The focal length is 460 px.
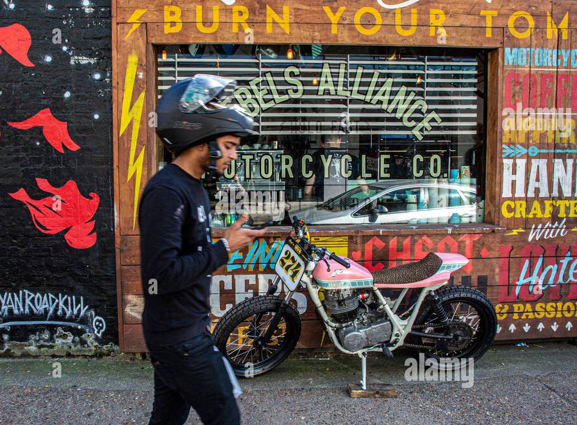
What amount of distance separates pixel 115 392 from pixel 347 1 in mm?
4270

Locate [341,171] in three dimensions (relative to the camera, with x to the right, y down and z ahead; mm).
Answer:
(576, -454, 5238)

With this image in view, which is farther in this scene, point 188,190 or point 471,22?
point 471,22

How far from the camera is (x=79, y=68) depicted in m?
4.47

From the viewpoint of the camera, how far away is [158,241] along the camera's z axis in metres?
1.91

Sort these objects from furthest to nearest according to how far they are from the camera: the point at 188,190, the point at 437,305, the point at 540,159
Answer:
1. the point at 540,159
2. the point at 437,305
3. the point at 188,190

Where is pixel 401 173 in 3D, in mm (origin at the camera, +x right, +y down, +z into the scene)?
(1243, -424, 5293)

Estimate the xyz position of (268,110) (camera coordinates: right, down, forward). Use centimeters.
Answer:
(-23, -108, 502)

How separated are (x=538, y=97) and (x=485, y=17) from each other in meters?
0.99

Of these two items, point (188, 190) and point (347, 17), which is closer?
point (188, 190)

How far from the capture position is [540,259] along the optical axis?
5.08 m

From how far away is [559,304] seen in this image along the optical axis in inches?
201

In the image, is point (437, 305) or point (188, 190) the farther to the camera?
point (437, 305)

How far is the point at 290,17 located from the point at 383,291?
289cm

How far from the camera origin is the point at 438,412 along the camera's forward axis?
3.61 metres

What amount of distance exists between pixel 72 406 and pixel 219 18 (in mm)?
3744

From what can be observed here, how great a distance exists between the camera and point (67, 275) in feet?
14.8

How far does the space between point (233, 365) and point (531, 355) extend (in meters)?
3.04

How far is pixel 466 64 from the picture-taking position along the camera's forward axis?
523 centimetres

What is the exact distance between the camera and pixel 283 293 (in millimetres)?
4639

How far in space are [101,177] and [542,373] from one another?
4570 mm

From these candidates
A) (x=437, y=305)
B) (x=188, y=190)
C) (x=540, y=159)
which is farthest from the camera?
(x=540, y=159)

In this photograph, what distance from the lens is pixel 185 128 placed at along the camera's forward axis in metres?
2.08
